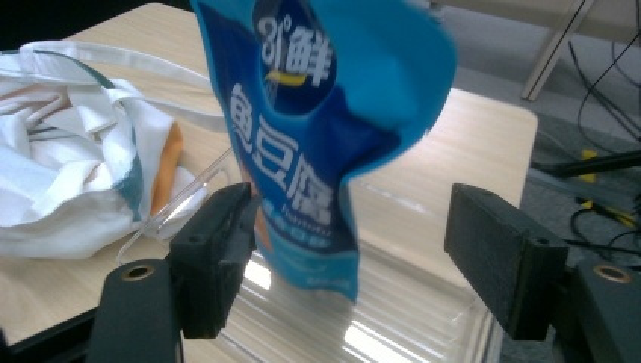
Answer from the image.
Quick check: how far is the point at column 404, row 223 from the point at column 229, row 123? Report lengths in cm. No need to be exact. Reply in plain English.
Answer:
The straight-line distance between the point at column 404, row 223 and the point at column 229, row 123 is 21 centimeters.
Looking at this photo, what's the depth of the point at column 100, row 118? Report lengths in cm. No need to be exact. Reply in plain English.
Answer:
In camera coordinates, the point at column 100, row 118 has a depth of 35 centimeters.
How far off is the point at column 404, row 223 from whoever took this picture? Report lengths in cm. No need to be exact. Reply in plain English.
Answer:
The point at column 404, row 223 is at a depth of 35 centimeters.
